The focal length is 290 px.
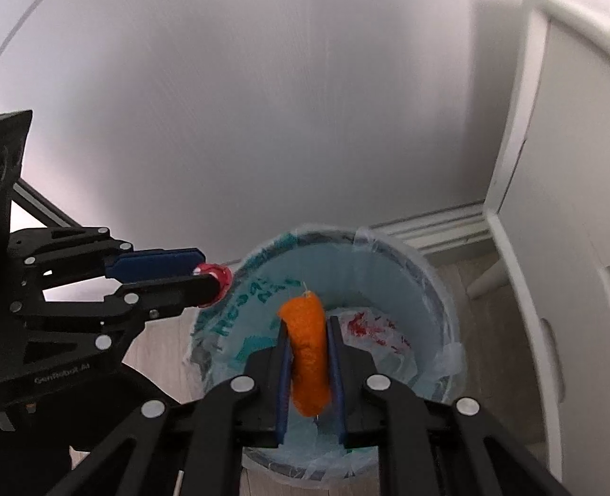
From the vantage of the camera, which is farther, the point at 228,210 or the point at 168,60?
the point at 228,210

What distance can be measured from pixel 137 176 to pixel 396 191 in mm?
369

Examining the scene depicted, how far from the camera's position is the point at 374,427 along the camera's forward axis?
0.063 metres

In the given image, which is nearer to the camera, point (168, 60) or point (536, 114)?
point (536, 114)

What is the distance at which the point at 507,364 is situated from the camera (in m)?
0.412

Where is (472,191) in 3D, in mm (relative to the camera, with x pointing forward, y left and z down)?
(419, -276, -95)

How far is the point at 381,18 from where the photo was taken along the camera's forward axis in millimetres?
191

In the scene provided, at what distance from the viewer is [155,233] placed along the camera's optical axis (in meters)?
0.454

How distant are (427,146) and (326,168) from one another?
5.31 inches

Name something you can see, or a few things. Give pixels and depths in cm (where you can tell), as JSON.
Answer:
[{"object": "red wrapper", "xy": [227, 280]}, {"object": "curved orange peel", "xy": [308, 353], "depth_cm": 10.2}, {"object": "pale wall", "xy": [240, 88], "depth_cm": 25.1}]

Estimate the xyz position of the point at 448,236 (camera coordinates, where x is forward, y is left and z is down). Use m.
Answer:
(0.467, -0.250, -0.021)

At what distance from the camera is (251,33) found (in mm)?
200

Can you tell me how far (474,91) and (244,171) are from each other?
0.979ft

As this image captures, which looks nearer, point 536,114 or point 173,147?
point 536,114

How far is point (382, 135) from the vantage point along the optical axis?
320mm

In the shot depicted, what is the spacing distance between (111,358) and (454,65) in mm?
357

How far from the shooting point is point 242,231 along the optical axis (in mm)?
473

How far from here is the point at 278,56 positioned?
224 mm
